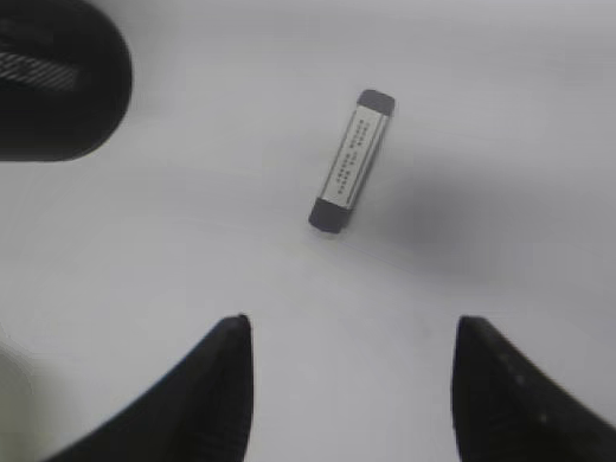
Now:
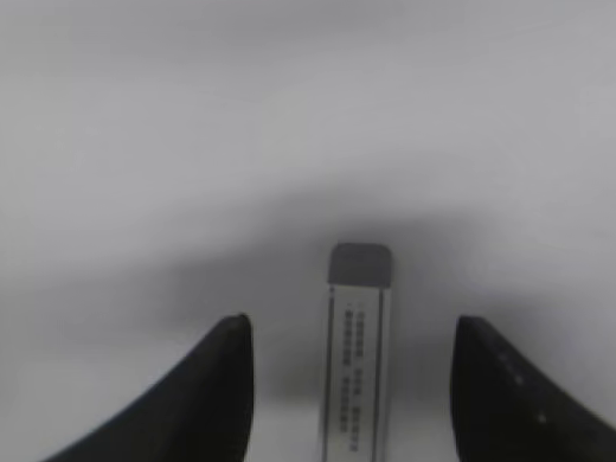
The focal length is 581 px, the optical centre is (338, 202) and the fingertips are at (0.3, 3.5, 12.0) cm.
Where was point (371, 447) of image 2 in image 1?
[349, 194]
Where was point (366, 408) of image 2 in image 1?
[353, 172]
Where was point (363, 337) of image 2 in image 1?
[364, 136]
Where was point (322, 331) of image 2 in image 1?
[344, 127]
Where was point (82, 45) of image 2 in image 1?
out of view
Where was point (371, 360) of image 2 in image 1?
[364, 149]
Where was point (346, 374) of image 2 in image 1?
[349, 152]
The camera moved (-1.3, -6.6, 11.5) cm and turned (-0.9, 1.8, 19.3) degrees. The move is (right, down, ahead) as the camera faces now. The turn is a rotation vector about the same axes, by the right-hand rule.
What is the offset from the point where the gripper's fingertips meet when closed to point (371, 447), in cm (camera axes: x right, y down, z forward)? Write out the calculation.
In image 1: (349, 194)
Lens distortion: small
Without the rotation = (349, 194) rotated by (0.9, -1.8, -19.3) degrees = (326, 185)
Shift in y = 185 − 447 = -262 px
Pixels from centre = 185 − 202 = -17 px
Depth = (focal length × move down − pixels from centre × move ahead) ÷ shift = (581 × (-6.6) − (-17) × 11.5) ÷ (-262) = (-3834.6 − (-195.5)) ÷ (-262) = -3639.1 ÷ (-262) = 13.9 cm
Right of the camera = (x − centre x) × depth ÷ focal length = (371 − 338) × 13.9 ÷ 581 = 0.8 cm
Down from the camera = (y − centre y) × depth ÷ focal length = (447 − 202) × 13.9 ÷ 581 = 5.9 cm
From the fingertips = (right, down, depth) − fingertips = (0.8, 5.9, 13.9) − (0.3, 3.5, 12.0) = (0.5, 2.4, 1.9) cm
Is that point where the fingertips would close? no
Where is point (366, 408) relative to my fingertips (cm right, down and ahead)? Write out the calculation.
In image 1: (353, 172)
Lens distortion: small
Without the rotation = (353, 172) rotated by (0.9, -1.8, -19.3) degrees = (323, 163)
Shift in y = 163 − 408 = -245 px
Pixels from centre = 163 − 202 = -39 px
Depth = (focal length × move down − pixels from centre × move ahead) ÷ shift = (581 × (-6.6) − (-39) × 11.5) ÷ (-245) = (-3834.6 − (-448.5)) ÷ (-245) = -3386.1 ÷ (-245) = 13.8 cm
Right of the camera = (x − centre x) × depth ÷ focal length = (366 − 338) × 13.8 ÷ 581 = 0.7 cm
Down from the camera = (y − centre y) × depth ÷ focal length = (408 − 202) × 13.8 ÷ 581 = 4.9 cm
From the fingertips = (right, down, depth) − fingertips = (0.7, 4.9, 13.8) − (0.3, 3.5, 12.0) = (0.4, 1.4, 1.8) cm
Is that point where the fingertips would close? no
